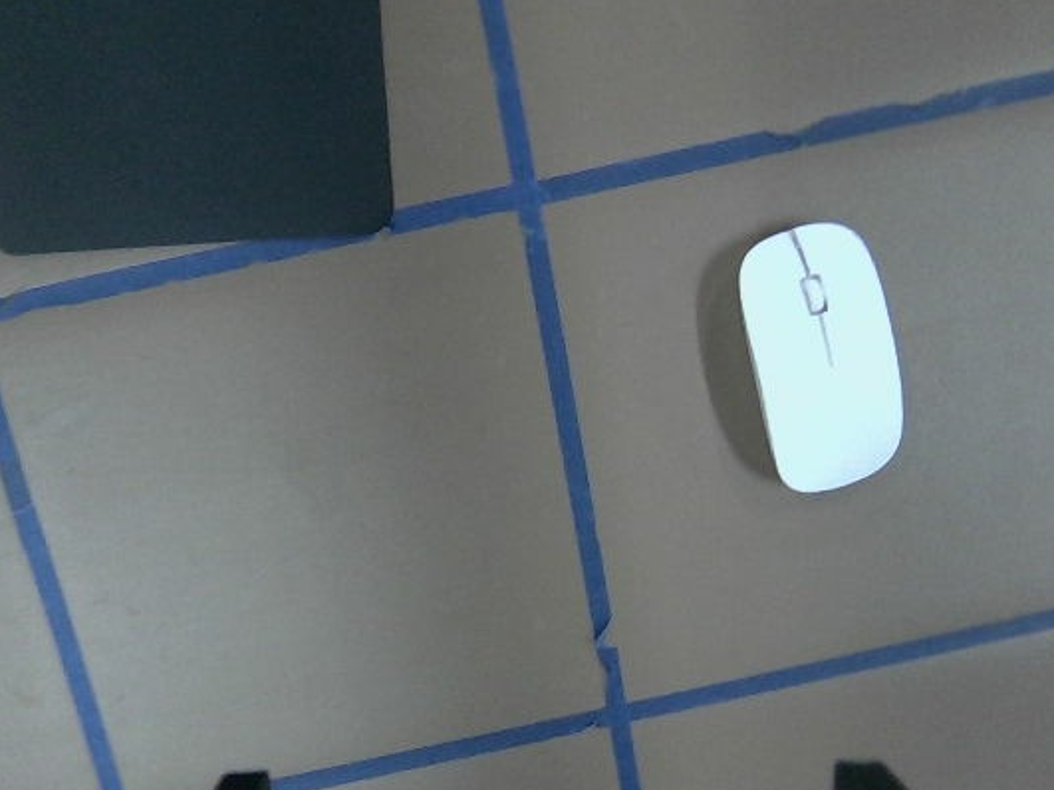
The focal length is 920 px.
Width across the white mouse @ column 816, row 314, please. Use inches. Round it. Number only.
2

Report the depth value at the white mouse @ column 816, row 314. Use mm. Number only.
374

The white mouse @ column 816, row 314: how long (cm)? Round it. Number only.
11

